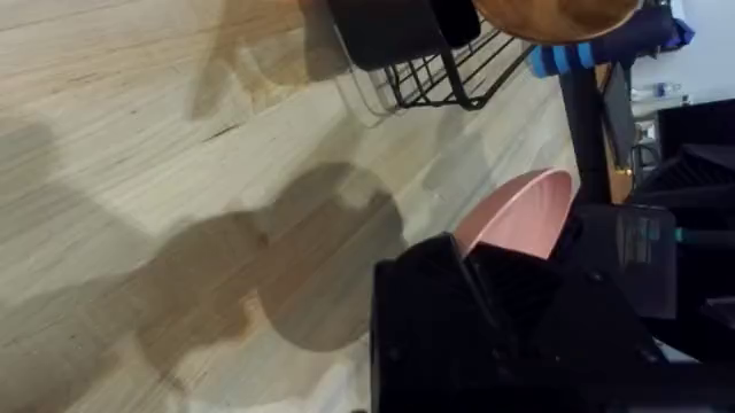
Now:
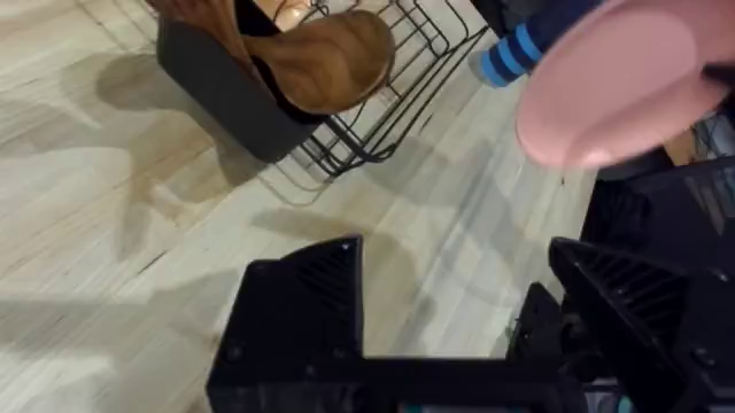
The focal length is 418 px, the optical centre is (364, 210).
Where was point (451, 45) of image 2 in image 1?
hidden
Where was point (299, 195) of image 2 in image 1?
[364, 114]
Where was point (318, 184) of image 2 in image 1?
[383, 109]
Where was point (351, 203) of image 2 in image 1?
[404, 141]
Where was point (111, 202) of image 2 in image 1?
[195, 47]
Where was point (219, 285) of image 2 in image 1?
[279, 180]
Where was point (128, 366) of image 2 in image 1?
[178, 237]
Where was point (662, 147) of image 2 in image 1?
[607, 183]
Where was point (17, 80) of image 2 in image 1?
out of view
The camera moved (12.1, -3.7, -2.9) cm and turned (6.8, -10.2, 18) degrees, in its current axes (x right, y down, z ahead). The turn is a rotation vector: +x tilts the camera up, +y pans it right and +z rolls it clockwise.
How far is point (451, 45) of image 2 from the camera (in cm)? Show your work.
Same point in image 1: hidden, so can't triangulate
Estimated depth ≈ 71.0 cm
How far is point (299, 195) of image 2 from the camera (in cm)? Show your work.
Same point in image 1: (364, 114)
Lens distortion: small
Without the rotation = (364, 114) rotated by (-6.8, 10.2, -18) degrees = (415, 157)
Shift in x = 415 - 299 = 116 px
Pixels from centre = 415 - 364 = 51 px
Depth = (focal length * move right - pixels from centre * move ahead) / shift = (418 * 12.1 - 51 * (-2.9)) / 116 = (5057.8 - (-147.9)) / 116 = 5205.7 / 116 = 44.9 cm
